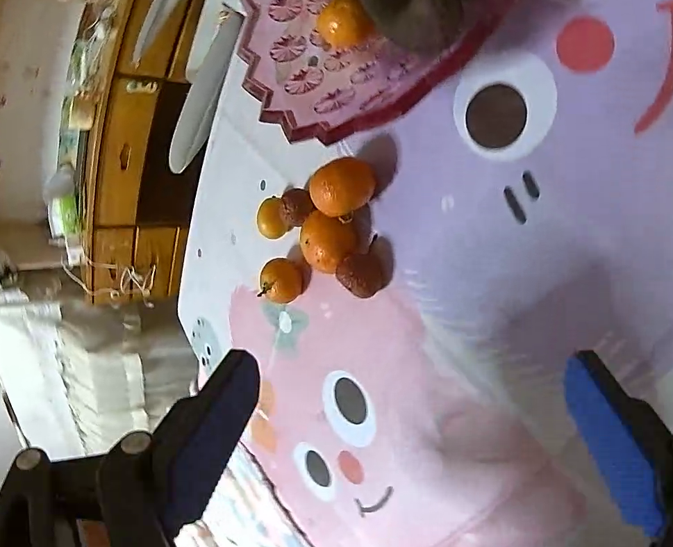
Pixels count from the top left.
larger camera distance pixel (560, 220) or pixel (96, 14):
pixel (96, 14)
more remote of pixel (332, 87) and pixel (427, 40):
pixel (332, 87)
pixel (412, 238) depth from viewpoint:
27.3 centimeters
